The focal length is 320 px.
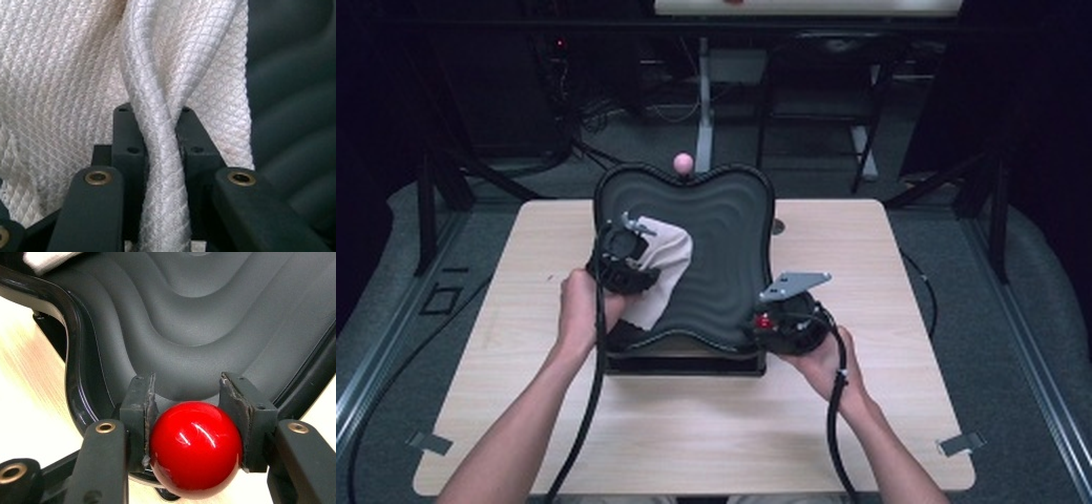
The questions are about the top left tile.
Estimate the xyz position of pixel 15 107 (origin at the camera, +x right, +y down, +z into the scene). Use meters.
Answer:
(-0.055, -0.007, 0.109)

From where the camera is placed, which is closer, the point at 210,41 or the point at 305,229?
the point at 305,229

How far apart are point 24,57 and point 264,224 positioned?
0.092 m

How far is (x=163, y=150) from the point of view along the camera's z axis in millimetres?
85

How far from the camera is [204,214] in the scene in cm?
8.2

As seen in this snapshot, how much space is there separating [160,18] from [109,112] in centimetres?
4.7

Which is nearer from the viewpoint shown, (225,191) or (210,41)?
(225,191)

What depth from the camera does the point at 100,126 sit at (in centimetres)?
13.4

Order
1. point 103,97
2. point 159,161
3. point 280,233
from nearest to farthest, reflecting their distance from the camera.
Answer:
point 280,233
point 159,161
point 103,97

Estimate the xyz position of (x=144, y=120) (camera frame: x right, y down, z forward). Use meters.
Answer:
(-0.007, -0.002, 0.090)

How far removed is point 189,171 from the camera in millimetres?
81

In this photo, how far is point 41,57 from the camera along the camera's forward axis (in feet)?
0.365

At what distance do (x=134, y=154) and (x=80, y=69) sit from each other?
0.059 m

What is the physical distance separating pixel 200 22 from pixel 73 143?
0.069 metres

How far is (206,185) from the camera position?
0.082 meters

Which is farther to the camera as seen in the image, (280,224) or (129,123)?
(129,123)

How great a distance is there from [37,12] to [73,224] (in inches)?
3.22

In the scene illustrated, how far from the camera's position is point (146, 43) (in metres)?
0.097

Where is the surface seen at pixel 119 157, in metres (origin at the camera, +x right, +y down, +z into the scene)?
(-0.012, 0.008, 0.080)

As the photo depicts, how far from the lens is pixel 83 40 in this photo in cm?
12.1

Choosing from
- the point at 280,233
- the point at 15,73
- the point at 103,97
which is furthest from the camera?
the point at 103,97

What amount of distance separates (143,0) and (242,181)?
0.062 metres

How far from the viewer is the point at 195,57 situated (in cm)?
10.6
